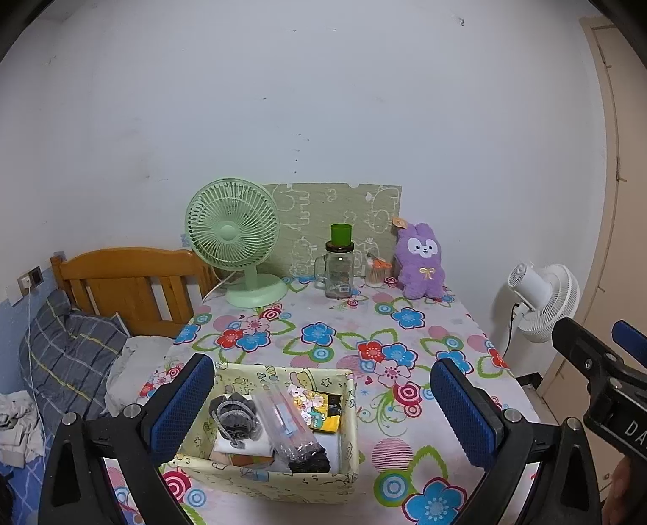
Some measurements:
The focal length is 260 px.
distance from camera to the surface at column 347, row 300: 68 centimetres.
the surface at column 272, row 501 camera distance: 21 centimetres.
the surface at column 272, row 501 / the surface at column 443, row 156 distance: 87 centimetres.
the surface at column 531, row 312 depth (from camera): 67 centimetres.
the surface at column 443, row 156 depth: 68 centimetres.
depth to the surface at column 182, row 102: 60 centimetres.
measured distance the surface at column 531, row 312 to the surface at column 182, row 102: 131 centimetres.
